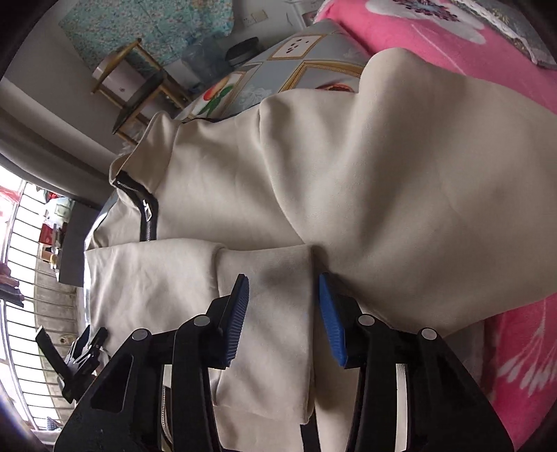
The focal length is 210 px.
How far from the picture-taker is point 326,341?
0.103 m

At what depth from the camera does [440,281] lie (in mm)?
90

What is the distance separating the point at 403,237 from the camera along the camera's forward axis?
0.102 metres

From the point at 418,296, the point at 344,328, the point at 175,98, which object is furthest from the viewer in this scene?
the point at 175,98

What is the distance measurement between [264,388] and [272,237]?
0.101 meters

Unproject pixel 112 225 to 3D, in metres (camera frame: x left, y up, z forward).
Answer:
(0.289, 0.005, 0.278)

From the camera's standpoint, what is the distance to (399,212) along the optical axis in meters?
0.106

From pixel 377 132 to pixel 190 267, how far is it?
0.168 meters

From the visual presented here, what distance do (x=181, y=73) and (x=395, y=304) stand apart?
1.746 meters

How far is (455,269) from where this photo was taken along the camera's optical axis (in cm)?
8.8

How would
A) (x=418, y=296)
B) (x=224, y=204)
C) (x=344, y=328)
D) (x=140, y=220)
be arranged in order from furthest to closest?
(x=140, y=220) > (x=224, y=204) > (x=418, y=296) > (x=344, y=328)

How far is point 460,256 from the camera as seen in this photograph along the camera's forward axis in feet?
0.288

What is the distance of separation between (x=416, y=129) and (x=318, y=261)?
0.328 feet

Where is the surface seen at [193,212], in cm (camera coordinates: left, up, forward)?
(8.5, 1.5, 19.0)

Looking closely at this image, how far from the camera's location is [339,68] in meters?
0.183

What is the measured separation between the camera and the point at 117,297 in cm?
20.8

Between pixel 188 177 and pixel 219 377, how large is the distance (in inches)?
7.40

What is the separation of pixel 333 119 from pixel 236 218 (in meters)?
0.108

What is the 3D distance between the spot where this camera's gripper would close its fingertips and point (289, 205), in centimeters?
5.5

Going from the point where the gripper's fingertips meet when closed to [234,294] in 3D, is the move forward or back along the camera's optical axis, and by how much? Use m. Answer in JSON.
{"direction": "back", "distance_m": 0.032}

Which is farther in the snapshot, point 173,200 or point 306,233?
point 173,200

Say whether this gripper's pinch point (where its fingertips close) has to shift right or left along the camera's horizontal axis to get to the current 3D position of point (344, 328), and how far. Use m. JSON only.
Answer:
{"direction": "right", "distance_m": 0.022}

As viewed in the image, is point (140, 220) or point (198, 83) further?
point (198, 83)

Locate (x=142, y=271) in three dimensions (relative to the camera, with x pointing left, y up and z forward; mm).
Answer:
(156, -47, 198)

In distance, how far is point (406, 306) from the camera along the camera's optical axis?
0.095m

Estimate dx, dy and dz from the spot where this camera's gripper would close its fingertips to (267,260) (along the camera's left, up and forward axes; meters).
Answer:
(0.011, 0.017, 0.002)

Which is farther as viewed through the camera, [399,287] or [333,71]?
[333,71]
